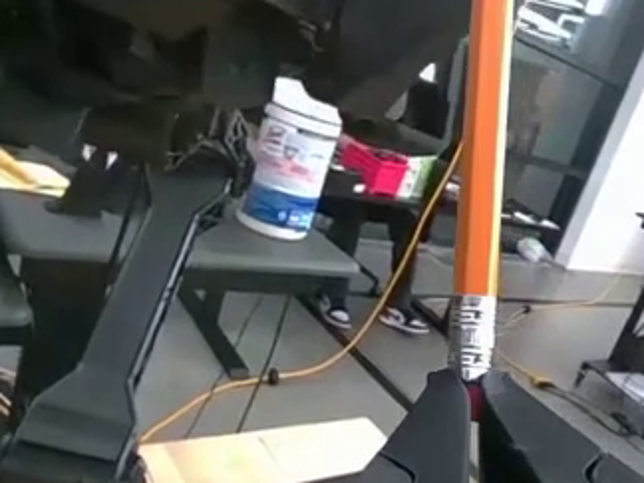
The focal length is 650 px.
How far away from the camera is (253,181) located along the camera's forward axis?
0.918 meters

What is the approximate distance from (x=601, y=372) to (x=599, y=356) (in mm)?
502

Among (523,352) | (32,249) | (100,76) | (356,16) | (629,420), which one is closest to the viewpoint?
(356,16)

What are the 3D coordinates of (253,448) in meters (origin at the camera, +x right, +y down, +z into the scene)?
(-0.072, 0.221, 0.693)

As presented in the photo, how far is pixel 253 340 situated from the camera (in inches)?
104.26

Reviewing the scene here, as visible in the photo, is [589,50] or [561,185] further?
[561,185]

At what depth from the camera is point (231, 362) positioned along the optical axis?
2.437 m

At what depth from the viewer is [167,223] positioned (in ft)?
1.596

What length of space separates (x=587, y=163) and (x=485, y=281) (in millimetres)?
5044

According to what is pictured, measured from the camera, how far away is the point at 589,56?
14.423ft

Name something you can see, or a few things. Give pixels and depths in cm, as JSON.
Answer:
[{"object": "banded ferrule", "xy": [468, 340], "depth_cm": 10.1}]

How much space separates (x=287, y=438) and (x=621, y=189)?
456.7 cm

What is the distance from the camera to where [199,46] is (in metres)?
0.220

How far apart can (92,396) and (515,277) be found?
4.240 metres

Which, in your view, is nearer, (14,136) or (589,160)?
(14,136)

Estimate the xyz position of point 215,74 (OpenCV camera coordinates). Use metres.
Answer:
(-0.034, -0.055, 0.227)

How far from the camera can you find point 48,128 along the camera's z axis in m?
0.270

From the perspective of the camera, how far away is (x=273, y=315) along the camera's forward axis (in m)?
2.921
